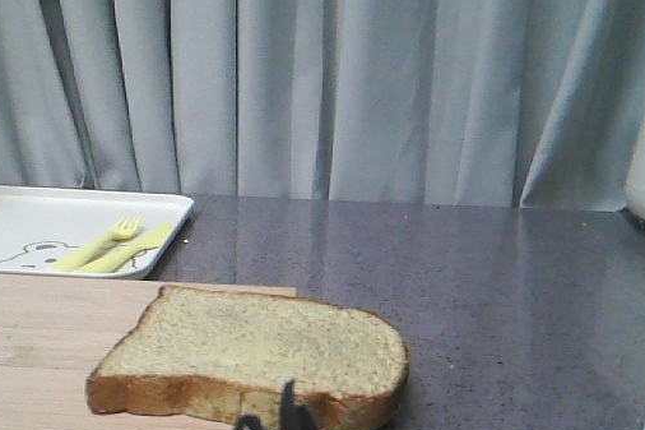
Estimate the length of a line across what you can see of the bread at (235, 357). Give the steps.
Real size ~ 14.0 cm
Opposite edges: (113, 347), (407, 373)
Size in pixels = sqrt((407 - 113)**2 + (373 - 347)**2) = 295 px
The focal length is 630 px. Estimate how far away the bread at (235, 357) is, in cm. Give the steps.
Distance from the camera = focal length * real size / size in pixels = 630 * 14.0 / 295 = 29.9 cm
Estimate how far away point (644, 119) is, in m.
0.62
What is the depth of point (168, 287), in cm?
37.5
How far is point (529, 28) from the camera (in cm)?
67.1
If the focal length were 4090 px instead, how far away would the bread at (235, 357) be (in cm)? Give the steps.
Distance from the camera = focal length * real size / size in pixels = 4090 * 14.0 / 295 = 194.1 cm
